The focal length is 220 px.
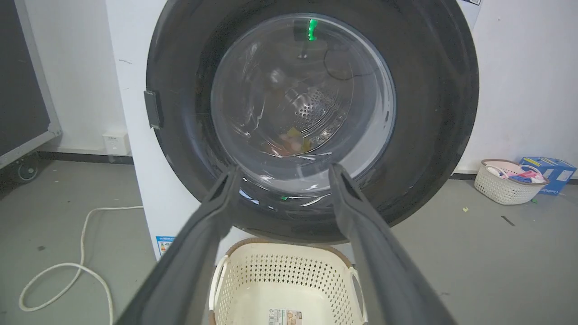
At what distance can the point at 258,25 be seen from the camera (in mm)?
340

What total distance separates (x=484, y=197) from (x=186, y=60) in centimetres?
144.9

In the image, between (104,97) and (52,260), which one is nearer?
(52,260)

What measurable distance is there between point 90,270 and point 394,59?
0.860 m

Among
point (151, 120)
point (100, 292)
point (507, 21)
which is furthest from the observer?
point (507, 21)

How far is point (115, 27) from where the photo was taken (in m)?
0.322

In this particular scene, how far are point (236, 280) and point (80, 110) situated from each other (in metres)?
0.969

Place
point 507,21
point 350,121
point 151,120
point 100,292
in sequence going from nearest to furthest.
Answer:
point 151,120 → point 350,121 → point 100,292 → point 507,21

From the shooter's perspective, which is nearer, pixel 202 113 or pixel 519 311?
pixel 202 113

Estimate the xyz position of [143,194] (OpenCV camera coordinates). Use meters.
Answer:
(-0.309, 0.080, 0.465)

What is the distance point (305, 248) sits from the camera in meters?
0.551

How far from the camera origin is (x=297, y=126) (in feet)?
1.516

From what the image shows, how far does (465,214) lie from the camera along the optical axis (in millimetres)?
978

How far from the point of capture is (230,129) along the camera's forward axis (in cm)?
44.4

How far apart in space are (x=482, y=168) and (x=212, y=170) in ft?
4.651

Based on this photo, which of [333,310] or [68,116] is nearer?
[333,310]

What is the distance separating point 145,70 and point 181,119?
96 millimetres

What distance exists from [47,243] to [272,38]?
87.6 centimetres

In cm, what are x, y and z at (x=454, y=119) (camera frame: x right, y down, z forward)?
(23.9, -5.4, 31.1)

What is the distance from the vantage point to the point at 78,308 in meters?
0.486

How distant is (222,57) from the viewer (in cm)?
36.6

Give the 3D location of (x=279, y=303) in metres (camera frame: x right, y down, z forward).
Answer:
(-0.022, 0.375, 0.557)

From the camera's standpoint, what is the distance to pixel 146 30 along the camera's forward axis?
0.329m
